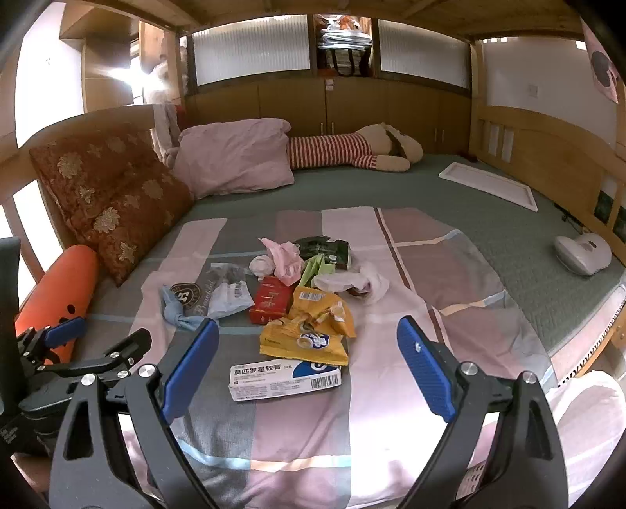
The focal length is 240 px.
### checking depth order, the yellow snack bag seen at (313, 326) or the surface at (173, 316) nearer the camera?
The yellow snack bag seen at (313, 326).

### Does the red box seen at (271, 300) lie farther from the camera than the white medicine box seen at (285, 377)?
Yes.

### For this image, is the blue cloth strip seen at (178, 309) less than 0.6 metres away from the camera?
Yes.

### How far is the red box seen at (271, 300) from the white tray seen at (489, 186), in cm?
107.2 centimetres.

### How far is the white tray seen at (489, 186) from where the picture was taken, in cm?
84.5 centimetres.

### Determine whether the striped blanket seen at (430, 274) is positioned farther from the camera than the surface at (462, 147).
No.

